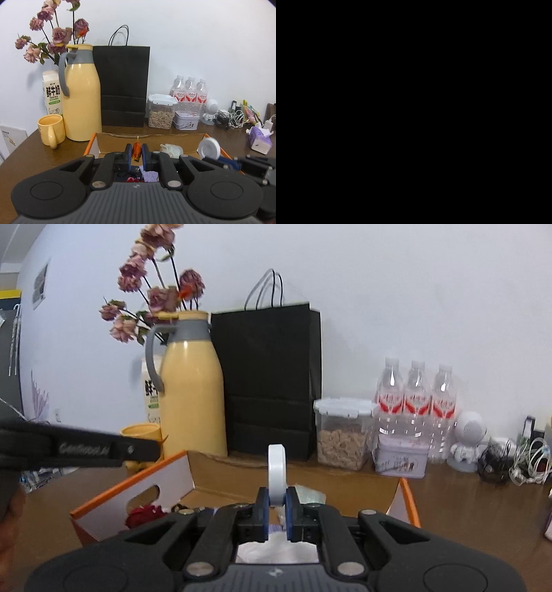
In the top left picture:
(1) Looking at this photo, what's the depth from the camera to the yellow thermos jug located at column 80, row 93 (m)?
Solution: 0.347
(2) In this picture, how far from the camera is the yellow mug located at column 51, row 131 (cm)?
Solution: 30.9
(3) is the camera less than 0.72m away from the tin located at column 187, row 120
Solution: Yes.
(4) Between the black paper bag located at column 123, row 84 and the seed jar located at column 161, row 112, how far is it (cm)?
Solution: 18.3
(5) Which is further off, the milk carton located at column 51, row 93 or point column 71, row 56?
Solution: milk carton located at column 51, row 93
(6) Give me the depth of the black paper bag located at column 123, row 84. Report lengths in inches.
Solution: 19.0
